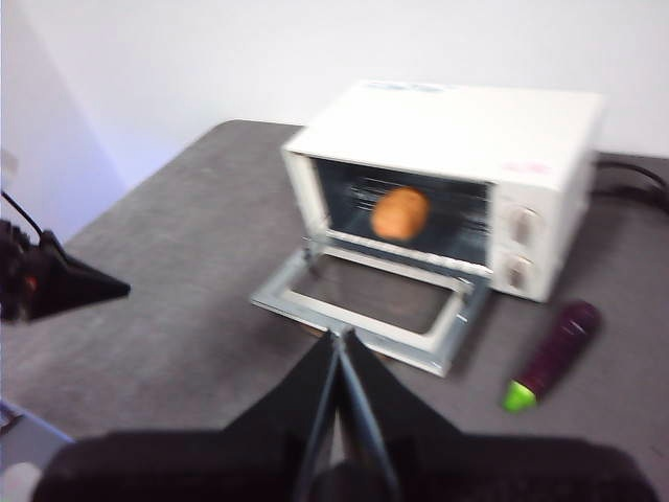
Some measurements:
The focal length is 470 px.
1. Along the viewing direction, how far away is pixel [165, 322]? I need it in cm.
Approx. 72.5 cm
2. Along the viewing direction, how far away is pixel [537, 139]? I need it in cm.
Approx. 53.6 cm
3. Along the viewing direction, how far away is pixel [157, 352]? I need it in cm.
Approx. 68.3 cm
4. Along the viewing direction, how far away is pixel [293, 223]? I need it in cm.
Approx. 84.2 cm
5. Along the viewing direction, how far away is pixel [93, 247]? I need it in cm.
Approx. 90.6 cm
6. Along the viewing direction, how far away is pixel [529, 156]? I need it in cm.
Approx. 51.7 cm
